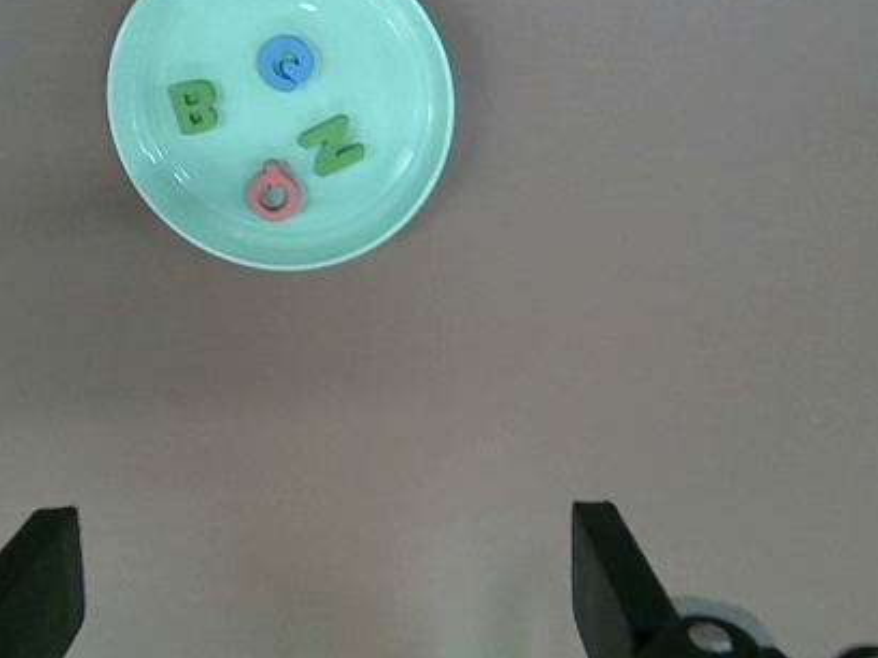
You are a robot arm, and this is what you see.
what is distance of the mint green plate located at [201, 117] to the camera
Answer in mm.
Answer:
around 503 millimetres
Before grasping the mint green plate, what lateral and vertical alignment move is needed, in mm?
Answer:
95 millimetres left, 80 millimetres up
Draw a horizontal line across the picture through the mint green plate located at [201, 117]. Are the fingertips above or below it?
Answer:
below
